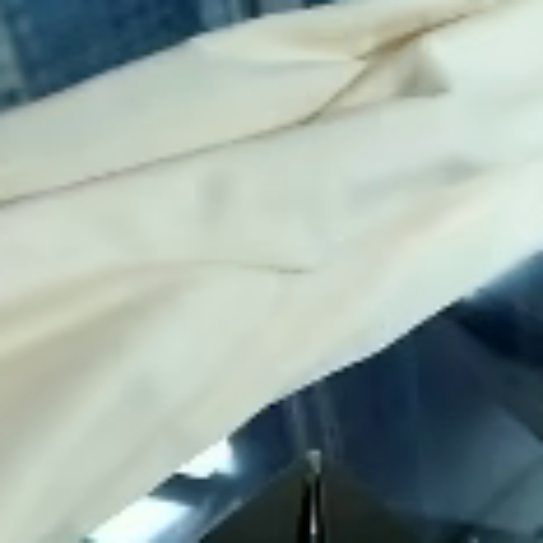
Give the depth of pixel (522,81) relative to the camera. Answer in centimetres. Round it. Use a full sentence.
In camera coordinates, pixel (522,81) has a depth of 40 cm.

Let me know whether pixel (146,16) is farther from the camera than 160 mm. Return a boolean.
true

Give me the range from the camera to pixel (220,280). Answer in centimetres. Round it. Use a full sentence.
Along the camera's viewing axis, pixel (220,280) is 32 cm out.

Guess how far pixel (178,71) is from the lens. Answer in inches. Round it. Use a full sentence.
The range from the camera to pixel (178,71) is 12 in.

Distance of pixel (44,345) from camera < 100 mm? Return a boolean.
false

